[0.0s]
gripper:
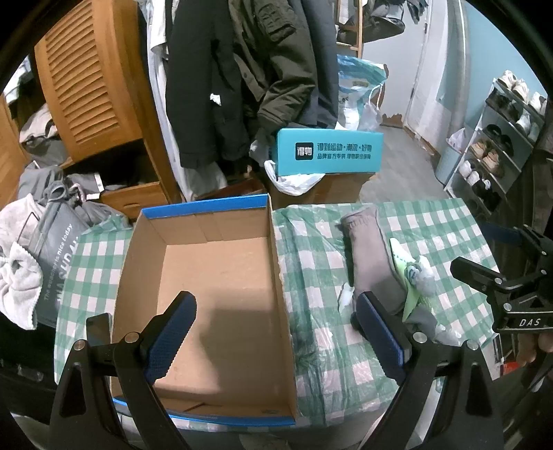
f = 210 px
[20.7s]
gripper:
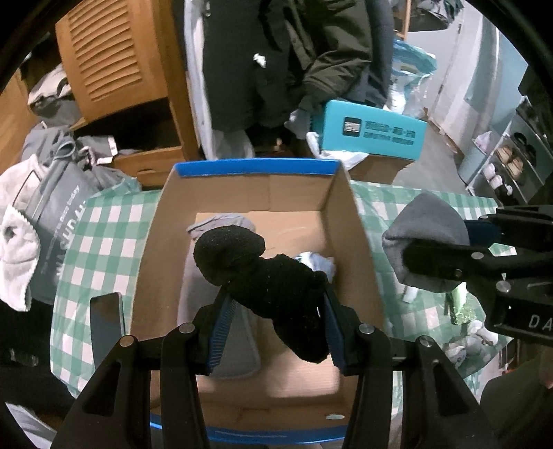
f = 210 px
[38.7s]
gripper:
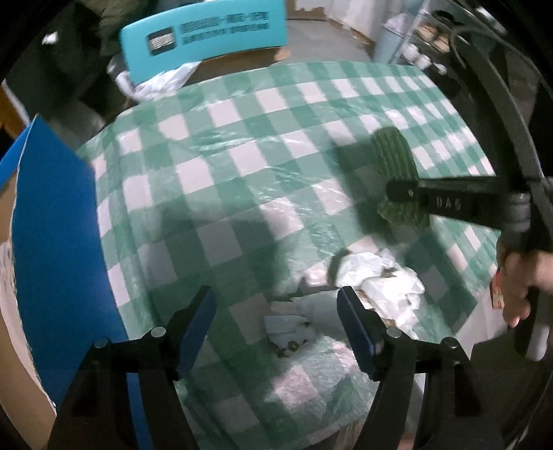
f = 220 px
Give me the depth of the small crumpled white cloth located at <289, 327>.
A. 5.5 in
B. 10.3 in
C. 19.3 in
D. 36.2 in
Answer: A
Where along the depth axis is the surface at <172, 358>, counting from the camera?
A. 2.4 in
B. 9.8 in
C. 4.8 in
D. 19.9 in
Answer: A
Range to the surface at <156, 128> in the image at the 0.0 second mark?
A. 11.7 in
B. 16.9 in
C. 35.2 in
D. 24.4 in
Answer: D
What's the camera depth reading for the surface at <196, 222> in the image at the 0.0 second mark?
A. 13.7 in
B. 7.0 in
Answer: A
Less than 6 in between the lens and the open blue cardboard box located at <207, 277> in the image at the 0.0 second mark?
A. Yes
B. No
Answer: B
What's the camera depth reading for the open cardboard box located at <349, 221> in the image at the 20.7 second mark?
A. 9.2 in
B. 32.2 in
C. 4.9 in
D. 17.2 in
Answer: A
